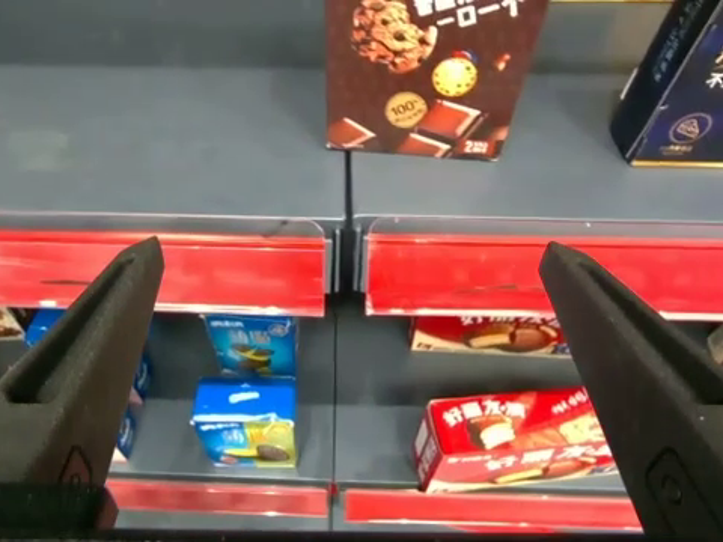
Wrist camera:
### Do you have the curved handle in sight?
nope

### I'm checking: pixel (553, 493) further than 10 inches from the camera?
yep

